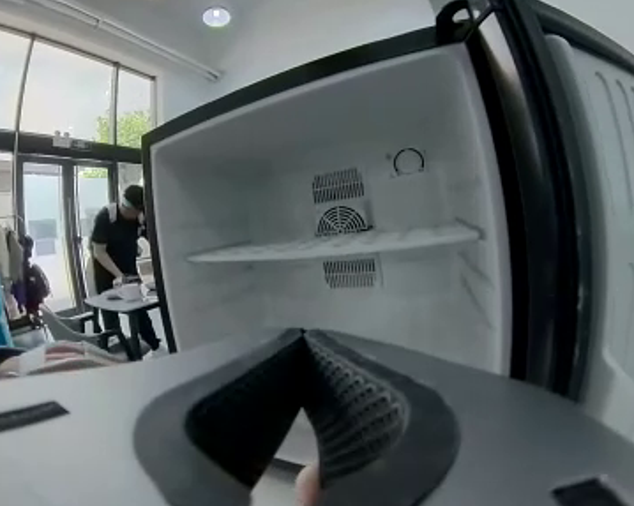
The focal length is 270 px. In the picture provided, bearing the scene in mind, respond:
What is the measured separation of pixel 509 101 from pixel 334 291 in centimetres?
38.1

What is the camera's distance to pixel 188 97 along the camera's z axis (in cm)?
454.2

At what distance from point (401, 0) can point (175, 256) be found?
17.604 ft

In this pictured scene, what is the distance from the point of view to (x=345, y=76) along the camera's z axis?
7.67 inches

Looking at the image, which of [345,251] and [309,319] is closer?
[345,251]

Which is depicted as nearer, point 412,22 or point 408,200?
point 408,200

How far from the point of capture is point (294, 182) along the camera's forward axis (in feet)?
1.472

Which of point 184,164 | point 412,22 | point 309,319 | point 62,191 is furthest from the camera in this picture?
point 412,22

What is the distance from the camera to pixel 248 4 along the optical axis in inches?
156.25

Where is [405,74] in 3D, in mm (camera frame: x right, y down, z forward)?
(80, -152, 193)

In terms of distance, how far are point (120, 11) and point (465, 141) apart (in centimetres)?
554.6

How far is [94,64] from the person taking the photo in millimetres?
2896

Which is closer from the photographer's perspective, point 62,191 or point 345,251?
point 345,251

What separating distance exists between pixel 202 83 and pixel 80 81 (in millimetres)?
2659

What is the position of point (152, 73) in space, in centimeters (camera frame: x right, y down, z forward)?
(-317.0, -333.7, 380.8)

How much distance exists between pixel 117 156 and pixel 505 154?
5090 millimetres

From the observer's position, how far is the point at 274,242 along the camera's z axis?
482mm

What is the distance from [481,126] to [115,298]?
6.119ft

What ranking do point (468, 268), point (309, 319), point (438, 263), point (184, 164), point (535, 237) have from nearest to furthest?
point (535, 237), point (468, 268), point (184, 164), point (438, 263), point (309, 319)

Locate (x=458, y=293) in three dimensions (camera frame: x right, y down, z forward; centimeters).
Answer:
(20.9, 6.5, 37.8)

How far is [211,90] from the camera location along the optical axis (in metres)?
4.842

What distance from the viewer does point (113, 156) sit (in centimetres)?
352.3

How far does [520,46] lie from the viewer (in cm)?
11.0
